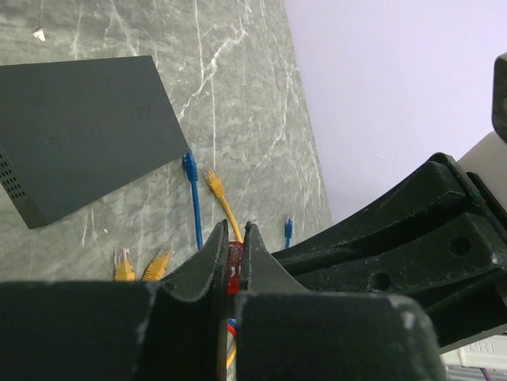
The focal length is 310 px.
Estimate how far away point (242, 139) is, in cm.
46.4
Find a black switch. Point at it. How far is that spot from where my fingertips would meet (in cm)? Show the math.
Where the fingertips would meet: at (240, 229), depth ≈ 14.9 cm
Black switch: at (79, 127), depth ≈ 22.5 cm
Forward = object depth - fingertip depth = 22.5 - 14.9 = 7.6 cm
Right of the fingertips ≈ -12.0 cm
Down from the fingertips ≈ -6.5 cm
Straight-line distance = √(forward² + right² + down²) = √(7.6² + (-12.0)² + (-6.5)²) = 15.6 cm
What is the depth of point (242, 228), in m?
0.43
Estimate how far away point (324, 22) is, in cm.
72.0
